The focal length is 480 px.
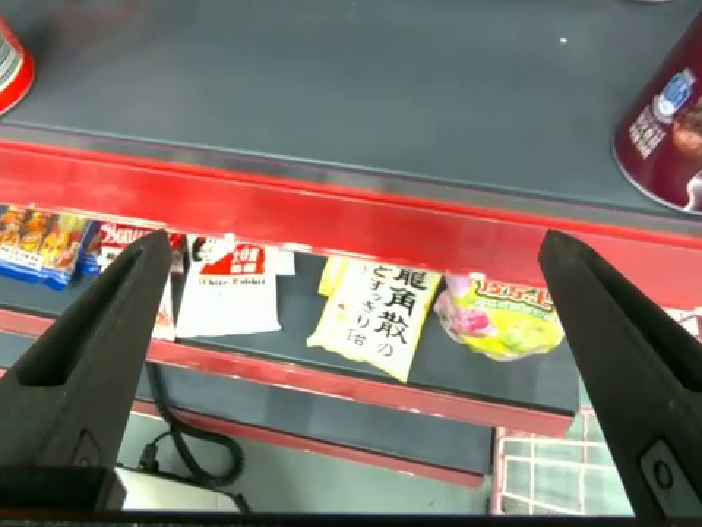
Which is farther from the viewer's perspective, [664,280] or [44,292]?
[44,292]

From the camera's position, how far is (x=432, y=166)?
0.232 meters

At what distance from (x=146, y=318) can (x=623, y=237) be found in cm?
20.6

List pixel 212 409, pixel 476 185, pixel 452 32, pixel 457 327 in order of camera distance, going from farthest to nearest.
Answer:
pixel 212 409
pixel 457 327
pixel 452 32
pixel 476 185

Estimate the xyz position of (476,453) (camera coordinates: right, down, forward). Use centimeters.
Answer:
(23.1, 35.6, 92.6)

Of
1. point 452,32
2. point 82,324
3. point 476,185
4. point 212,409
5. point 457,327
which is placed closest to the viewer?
point 82,324

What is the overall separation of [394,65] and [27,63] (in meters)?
0.199

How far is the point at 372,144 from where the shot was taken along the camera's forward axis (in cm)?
23.8

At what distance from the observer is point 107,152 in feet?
0.789

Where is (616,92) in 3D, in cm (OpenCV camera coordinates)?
(13.2, -8.5, 25.3)

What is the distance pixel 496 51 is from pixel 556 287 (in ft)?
0.634

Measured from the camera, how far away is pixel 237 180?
9.18 inches

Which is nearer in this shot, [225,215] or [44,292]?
[225,215]

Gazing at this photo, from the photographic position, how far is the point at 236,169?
23.6cm

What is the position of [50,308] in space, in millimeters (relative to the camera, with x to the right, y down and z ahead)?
(-411, 61, 631)

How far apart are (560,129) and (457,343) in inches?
16.03

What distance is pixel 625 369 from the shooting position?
91 mm

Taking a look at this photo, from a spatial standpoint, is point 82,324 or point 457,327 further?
point 457,327

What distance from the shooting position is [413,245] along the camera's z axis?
24.1 cm

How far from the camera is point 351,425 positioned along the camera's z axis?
946 mm

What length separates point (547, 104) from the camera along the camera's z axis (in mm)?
250

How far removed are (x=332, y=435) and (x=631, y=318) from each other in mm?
910
